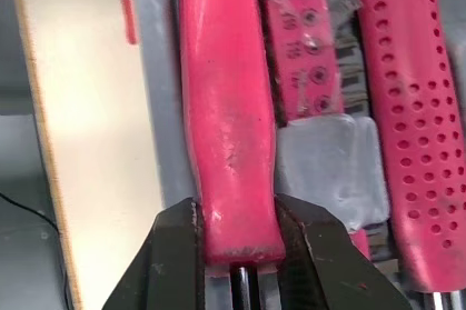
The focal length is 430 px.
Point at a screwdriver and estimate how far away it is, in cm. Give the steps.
Pixel: (230, 125)
Opposite edges: (200, 194), (272, 187)
Span in pixels = sqrt((272 - 200)^2 + (194 - 187)^2) = 72 px
True span: about 1.6 cm
Depth = focal length * true span / span in pixels = 430 * 1.6 / 72 = 9.6 cm
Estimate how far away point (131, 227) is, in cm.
13.1
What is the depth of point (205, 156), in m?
0.10
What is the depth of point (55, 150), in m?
0.13
